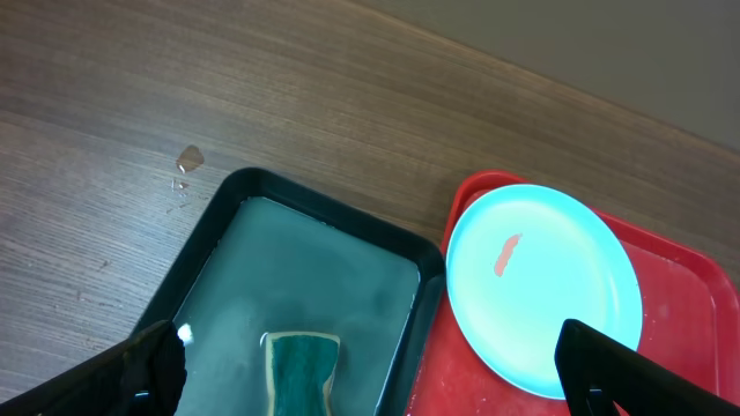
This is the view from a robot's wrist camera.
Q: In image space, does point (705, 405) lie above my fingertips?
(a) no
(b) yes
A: a
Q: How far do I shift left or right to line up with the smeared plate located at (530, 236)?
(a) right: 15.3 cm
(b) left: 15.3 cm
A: a
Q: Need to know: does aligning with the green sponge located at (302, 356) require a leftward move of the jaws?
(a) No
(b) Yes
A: b
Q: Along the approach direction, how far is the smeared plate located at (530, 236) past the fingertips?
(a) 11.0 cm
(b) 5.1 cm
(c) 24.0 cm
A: c
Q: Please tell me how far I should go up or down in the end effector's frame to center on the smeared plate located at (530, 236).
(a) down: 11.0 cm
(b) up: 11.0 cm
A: a
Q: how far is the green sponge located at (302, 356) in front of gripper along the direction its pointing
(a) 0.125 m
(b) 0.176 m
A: a
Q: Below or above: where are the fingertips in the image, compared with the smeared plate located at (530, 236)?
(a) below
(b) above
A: a
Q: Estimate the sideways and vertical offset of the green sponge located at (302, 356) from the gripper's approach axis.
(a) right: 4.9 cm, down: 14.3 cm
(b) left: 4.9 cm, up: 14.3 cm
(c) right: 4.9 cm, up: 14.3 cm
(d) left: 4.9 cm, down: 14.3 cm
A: d
